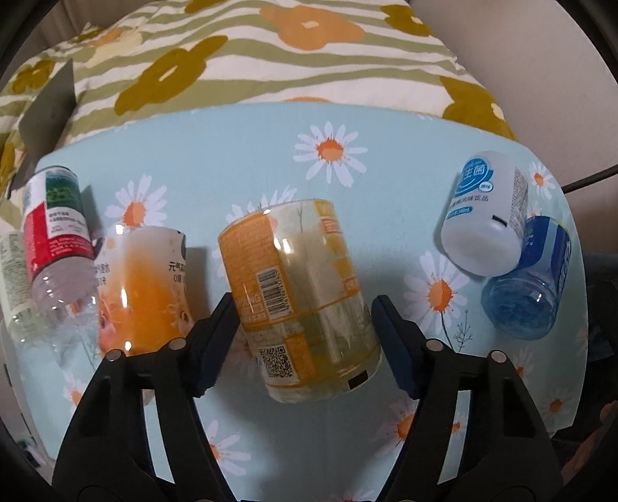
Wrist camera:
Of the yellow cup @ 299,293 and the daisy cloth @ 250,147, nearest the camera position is the yellow cup.
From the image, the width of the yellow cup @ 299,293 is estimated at 52 millimetres.
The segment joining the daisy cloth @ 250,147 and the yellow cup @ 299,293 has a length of 118 millimetres.
